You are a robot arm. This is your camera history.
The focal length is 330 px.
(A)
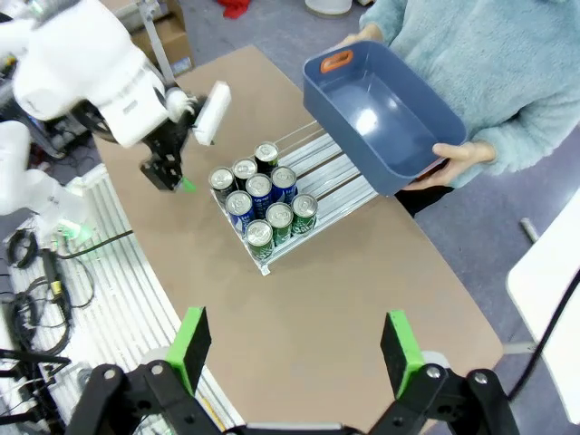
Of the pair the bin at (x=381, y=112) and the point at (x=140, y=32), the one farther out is the point at (x=140, y=32).
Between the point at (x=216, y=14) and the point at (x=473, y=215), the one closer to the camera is the point at (x=473, y=215).
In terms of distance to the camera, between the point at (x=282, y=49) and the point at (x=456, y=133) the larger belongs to the point at (x=282, y=49).
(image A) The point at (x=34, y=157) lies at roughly 5.9 feet from the camera.
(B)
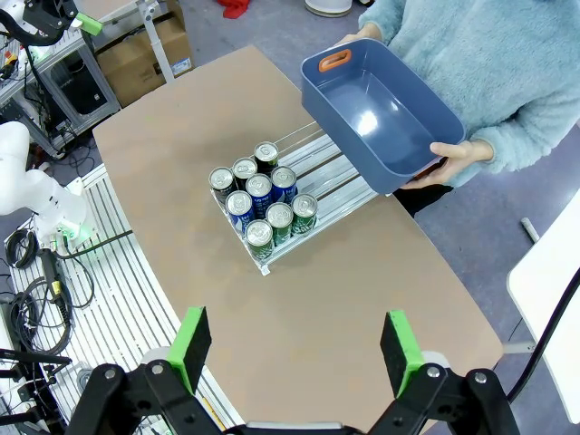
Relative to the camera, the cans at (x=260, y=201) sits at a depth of 2.1 feet.
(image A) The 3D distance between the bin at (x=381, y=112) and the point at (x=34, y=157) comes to 7.7 feet.
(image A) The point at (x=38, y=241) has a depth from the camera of 2.8 feet.
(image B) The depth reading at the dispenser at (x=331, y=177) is 2.6 feet.
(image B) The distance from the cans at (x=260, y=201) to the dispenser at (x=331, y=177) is 0.8 feet.
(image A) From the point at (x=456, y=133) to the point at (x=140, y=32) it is 6.7 feet.
